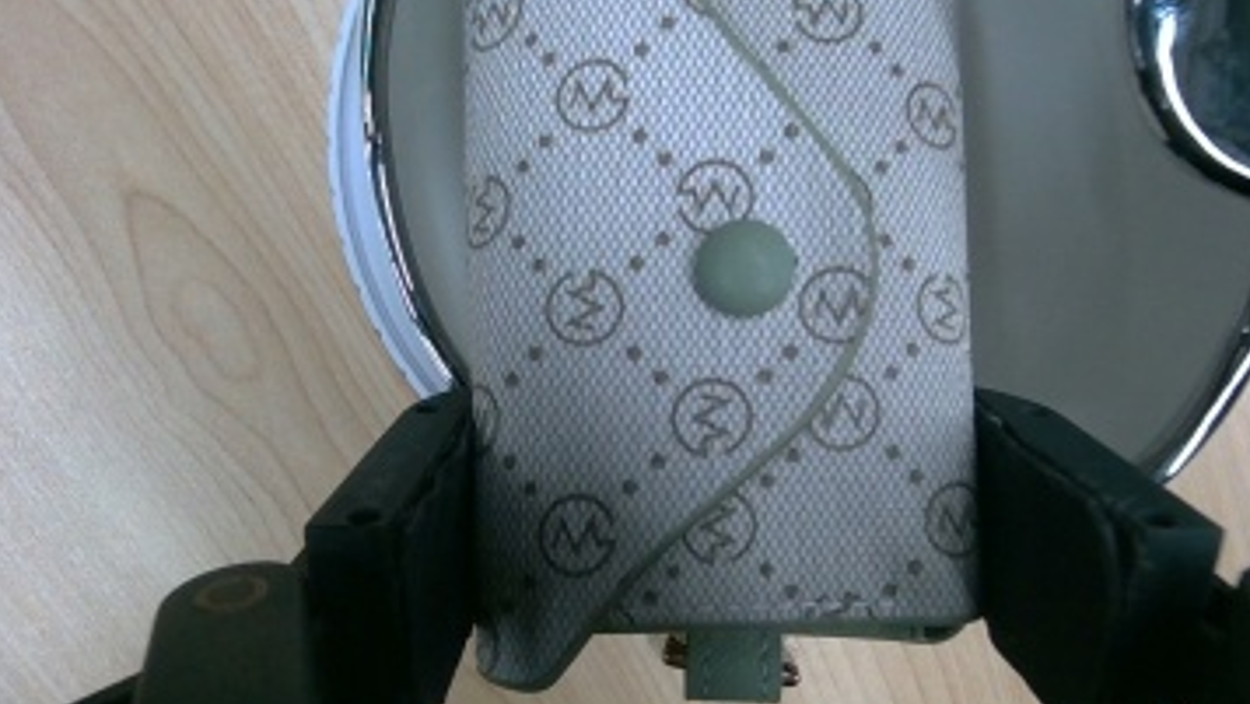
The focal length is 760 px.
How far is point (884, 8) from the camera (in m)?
0.079
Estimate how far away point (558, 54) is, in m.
0.075
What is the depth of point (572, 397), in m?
0.072
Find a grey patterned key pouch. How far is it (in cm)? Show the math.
Position in the image: (716, 239)
Opposite edges: (476, 337), (963, 327)
Size in the image = √((963 - 476)² + (337 - 327)²) = 487 px
Real size ≈ 4.9 cm
Depth = focal length · real size / size in the image = 760 · 4.9 / 487 = 7.6 cm
